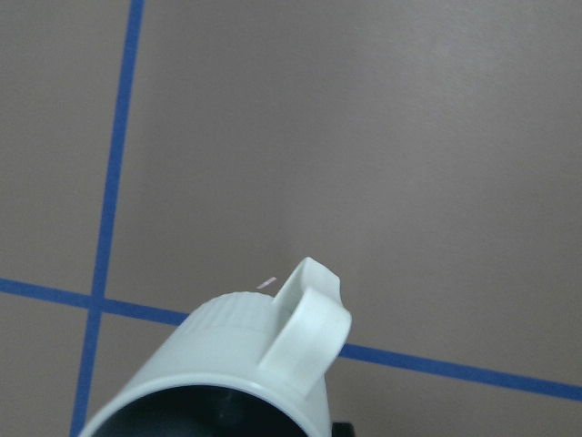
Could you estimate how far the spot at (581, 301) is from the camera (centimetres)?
Approximately 29.7 cm
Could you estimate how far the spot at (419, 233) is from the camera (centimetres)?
Approximately 30.5 cm
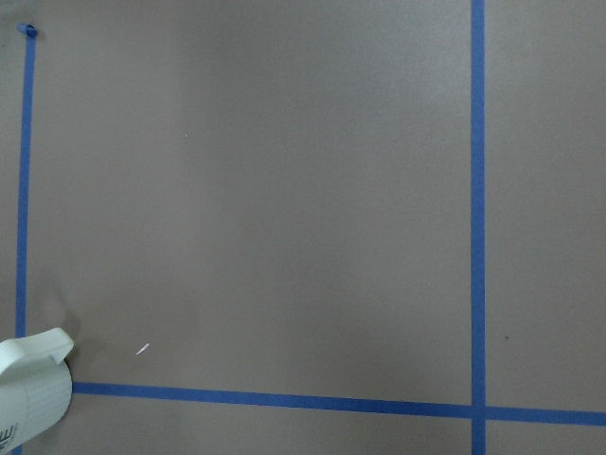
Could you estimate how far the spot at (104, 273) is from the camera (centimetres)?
Approximately 38.6 cm
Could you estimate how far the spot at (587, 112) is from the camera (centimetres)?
Approximately 33.4 cm
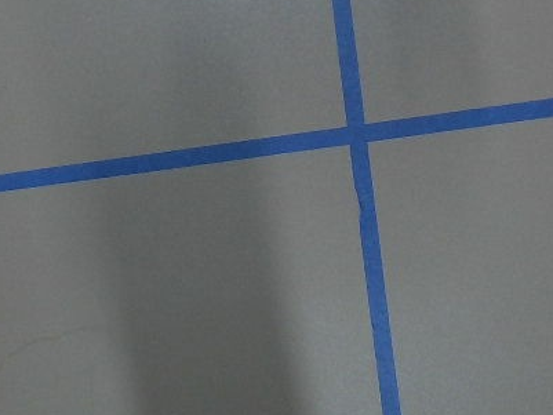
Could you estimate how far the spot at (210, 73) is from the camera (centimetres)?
Approximately 36.0 cm
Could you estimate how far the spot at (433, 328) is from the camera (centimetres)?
Approximately 35.3 cm
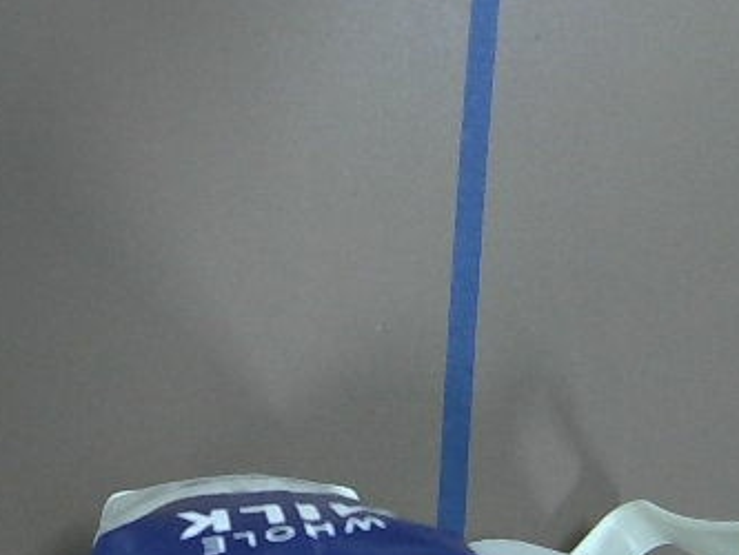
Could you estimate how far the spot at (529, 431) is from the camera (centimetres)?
Approximately 36.5 cm
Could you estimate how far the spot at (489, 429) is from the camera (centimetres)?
Approximately 36.1 cm
